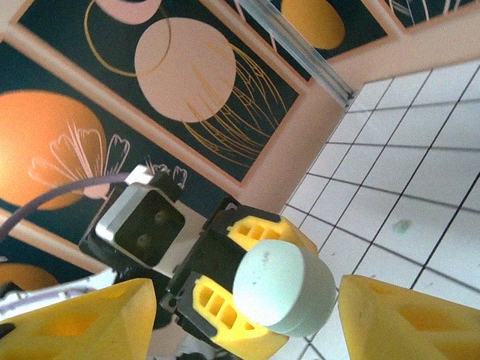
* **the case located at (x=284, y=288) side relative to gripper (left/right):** Right.
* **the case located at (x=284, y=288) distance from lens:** 12.6 cm.
